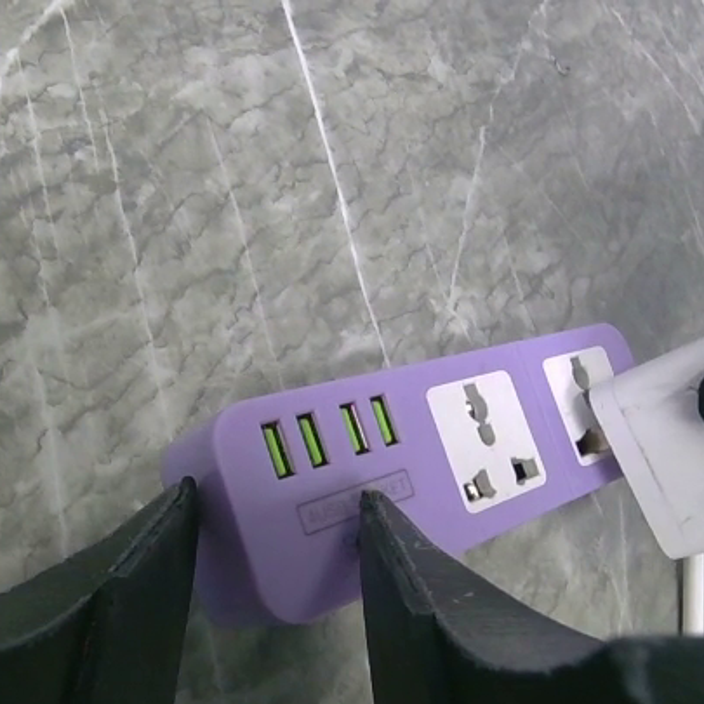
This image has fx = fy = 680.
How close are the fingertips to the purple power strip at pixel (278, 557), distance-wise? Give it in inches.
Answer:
approximately 0.5 in
